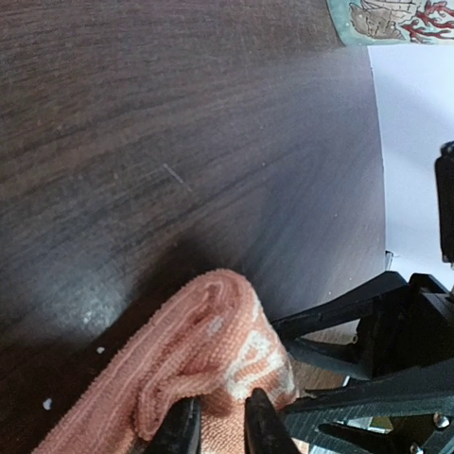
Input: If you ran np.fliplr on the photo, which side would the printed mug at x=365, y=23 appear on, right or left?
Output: left
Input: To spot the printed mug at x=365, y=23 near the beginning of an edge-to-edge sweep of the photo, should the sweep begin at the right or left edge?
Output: right
